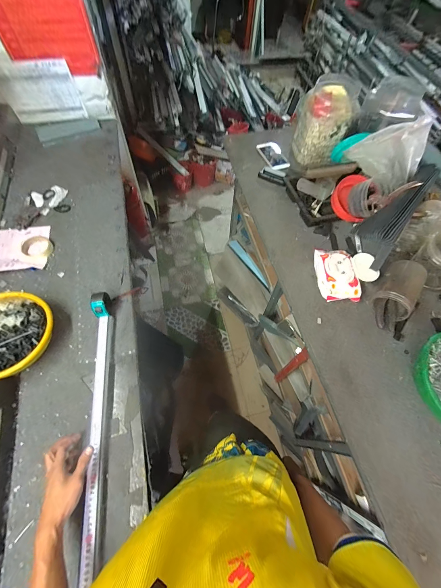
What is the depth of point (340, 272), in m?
0.656
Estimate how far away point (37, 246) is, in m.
0.808
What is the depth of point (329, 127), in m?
0.782
